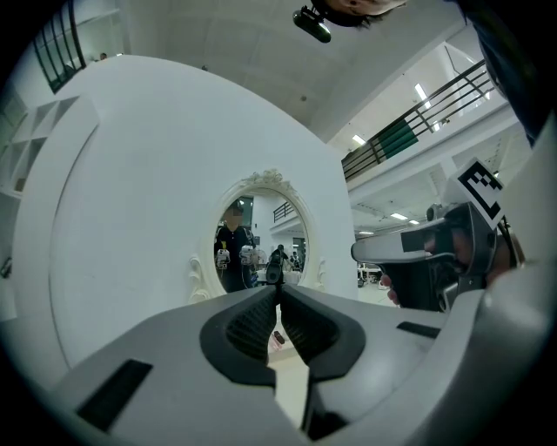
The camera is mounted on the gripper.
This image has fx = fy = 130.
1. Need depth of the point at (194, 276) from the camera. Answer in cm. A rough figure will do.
Around 43 centimetres.
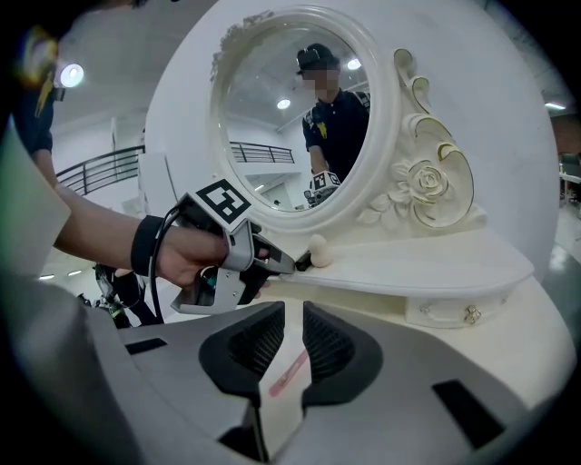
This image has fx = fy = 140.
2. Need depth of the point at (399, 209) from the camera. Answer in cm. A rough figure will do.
Around 20 centimetres.
